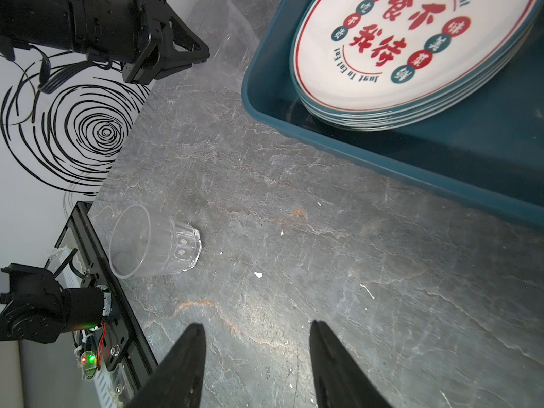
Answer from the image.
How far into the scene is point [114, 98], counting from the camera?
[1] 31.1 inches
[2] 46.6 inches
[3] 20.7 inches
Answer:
3
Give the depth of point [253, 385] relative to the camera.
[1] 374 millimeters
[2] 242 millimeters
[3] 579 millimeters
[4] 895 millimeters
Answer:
2
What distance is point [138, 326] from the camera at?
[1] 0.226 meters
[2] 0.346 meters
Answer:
2
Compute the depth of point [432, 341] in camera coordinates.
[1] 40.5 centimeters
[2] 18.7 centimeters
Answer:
2
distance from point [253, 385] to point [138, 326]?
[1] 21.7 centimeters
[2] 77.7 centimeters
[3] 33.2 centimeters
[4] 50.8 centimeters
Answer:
1
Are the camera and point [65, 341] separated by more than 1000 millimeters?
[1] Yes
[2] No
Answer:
2
